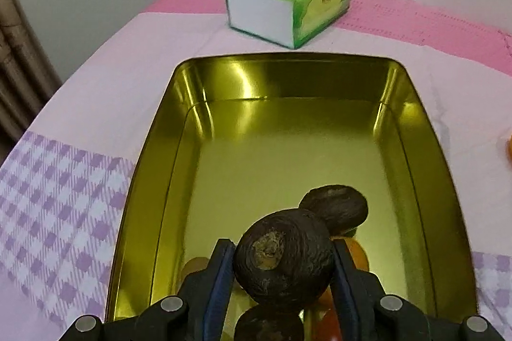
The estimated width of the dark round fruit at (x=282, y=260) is 4 centimetres.
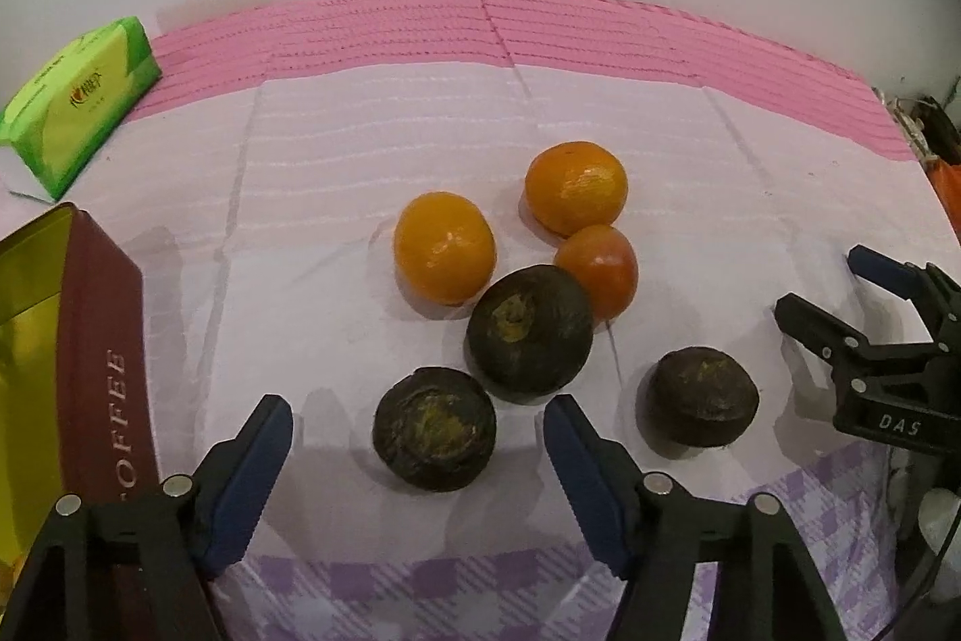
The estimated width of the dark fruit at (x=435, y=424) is 3 centimetres.
